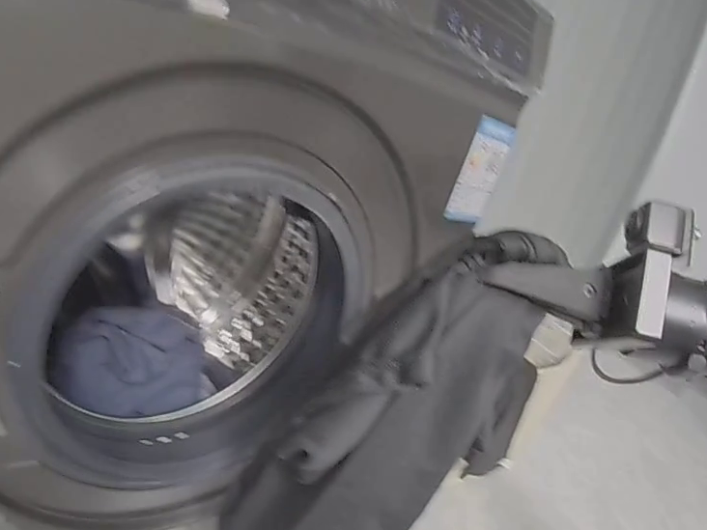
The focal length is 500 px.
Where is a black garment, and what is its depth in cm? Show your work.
Pixel: (433, 385)
Edge pixels: (347, 361), (462, 458)
Span in pixels = sqrt((462 - 347)^2 + (458 - 361)^2) = 150 px
Actual span: about 9.2 cm
Depth = focal length * actual span / span in pixels = 500 * 9.2 / 150 = 30.7 cm
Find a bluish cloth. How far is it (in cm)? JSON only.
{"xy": [124, 360], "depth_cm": 55.6}
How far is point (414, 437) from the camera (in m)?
0.292
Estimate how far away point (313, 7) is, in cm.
29.6
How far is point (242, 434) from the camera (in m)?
0.521
